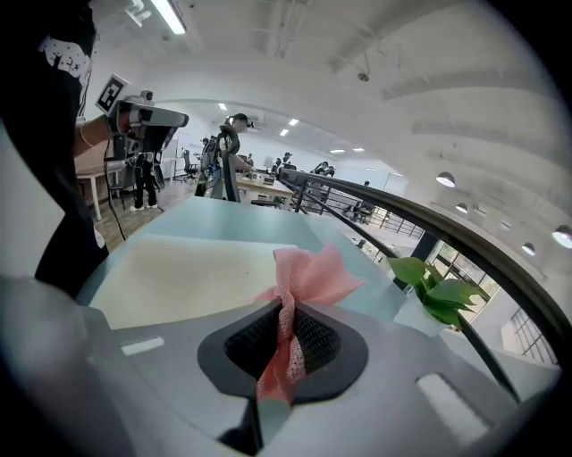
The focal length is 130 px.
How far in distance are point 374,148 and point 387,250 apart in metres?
4.058

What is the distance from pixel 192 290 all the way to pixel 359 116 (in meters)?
4.274

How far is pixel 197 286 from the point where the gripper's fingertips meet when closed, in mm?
132

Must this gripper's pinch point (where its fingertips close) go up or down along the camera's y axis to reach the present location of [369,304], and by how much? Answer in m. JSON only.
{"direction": "down", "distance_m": 0.118}

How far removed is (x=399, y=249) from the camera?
18.841 feet

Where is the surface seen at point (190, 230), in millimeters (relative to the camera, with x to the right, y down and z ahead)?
(-289, -2, 362)

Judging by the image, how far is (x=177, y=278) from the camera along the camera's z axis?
0.158 metres

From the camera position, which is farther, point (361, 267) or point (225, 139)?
point (225, 139)

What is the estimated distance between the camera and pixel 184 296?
0.141 meters

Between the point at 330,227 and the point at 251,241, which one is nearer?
the point at 251,241

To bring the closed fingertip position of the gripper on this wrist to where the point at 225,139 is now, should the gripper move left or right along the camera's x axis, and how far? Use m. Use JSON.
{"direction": "left", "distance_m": 0.370}

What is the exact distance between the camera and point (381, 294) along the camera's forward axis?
0.999 ft

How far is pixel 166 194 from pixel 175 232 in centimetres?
376.0

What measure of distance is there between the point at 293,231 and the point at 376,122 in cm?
433.2

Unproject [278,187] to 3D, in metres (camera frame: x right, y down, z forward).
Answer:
(-0.091, -0.539, 1.619)

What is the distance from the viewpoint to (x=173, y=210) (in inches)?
17.46

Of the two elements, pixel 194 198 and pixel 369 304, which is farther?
pixel 194 198

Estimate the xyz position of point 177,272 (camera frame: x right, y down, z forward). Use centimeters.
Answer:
(-16.4, 6.3, 16.7)

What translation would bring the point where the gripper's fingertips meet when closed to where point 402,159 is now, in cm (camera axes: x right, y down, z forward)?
(387.0, -244.4, 320.8)

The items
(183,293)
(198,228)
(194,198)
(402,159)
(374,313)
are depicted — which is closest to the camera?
(183,293)

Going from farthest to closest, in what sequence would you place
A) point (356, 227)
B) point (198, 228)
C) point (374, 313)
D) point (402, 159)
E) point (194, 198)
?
point (402, 159), point (356, 227), point (194, 198), point (198, 228), point (374, 313)

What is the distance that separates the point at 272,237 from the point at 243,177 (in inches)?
58.48

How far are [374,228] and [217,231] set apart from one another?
17.541 feet

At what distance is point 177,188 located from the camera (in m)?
3.227

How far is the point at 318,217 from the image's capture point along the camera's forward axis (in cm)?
85.3

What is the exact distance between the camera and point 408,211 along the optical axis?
419mm

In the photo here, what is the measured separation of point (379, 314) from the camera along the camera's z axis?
23.7cm
